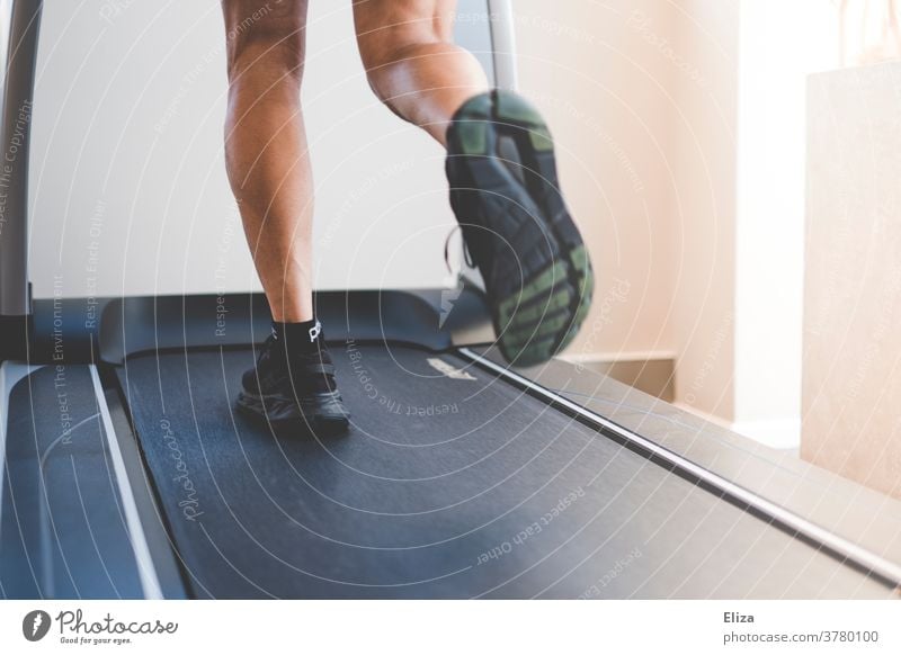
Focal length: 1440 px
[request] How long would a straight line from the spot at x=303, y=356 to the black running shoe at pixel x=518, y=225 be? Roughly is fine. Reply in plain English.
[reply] Somewhere around 0.3 m.
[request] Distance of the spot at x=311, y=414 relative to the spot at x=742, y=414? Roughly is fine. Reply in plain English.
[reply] It's about 0.8 m.
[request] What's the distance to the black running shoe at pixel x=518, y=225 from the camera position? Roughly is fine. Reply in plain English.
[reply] 1.4 m, roughly.
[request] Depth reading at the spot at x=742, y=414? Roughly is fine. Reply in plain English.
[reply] Somewhere near 2.1 m.
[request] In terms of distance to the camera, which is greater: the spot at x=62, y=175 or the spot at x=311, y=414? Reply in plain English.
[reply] The spot at x=62, y=175 is the more distant one.
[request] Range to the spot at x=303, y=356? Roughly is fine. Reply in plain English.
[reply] It's roughly 1.6 m from the lens.
